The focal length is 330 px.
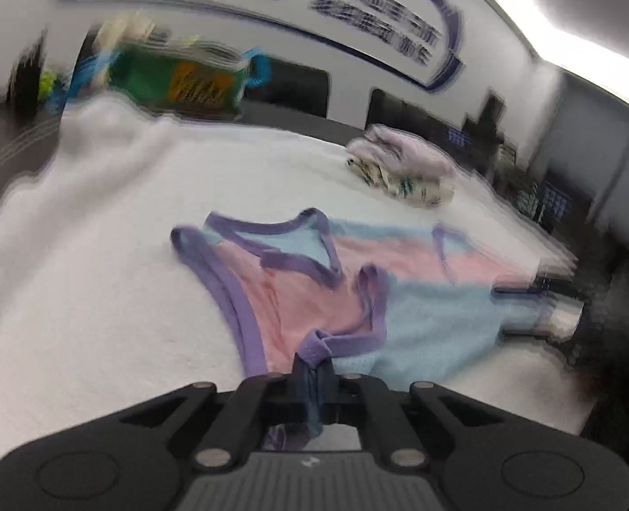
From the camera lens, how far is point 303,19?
2.205 metres

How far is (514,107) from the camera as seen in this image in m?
3.562

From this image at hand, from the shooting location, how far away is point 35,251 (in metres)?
0.172

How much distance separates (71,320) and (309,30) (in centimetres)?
286.2

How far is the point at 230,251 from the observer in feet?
0.787

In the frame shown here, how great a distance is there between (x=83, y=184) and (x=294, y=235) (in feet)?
0.666

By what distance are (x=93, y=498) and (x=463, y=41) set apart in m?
4.063

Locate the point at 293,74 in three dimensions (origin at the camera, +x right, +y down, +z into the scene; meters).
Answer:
(-0.113, -0.989, 1.616)

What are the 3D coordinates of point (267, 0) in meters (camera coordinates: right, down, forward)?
(-0.353, -1.988, 1.986)

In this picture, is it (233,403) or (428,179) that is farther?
(428,179)

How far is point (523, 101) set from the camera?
347.4 cm

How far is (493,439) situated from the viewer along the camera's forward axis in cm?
5.6

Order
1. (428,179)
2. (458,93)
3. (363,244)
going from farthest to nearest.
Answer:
(458,93) → (428,179) → (363,244)

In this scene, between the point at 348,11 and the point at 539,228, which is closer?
the point at 539,228

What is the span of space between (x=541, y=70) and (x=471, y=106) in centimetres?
141.1

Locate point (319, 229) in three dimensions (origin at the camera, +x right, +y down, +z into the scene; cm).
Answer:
(0.5, -2.6, 33.3)

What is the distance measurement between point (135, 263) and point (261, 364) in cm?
11.8

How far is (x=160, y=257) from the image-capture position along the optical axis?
0.225 metres

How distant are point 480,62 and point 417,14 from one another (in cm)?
111.7

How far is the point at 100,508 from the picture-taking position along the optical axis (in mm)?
33

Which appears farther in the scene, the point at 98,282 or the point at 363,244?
the point at 363,244

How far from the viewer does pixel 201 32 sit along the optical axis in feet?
6.423

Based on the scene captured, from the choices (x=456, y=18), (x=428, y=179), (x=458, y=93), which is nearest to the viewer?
(x=428, y=179)
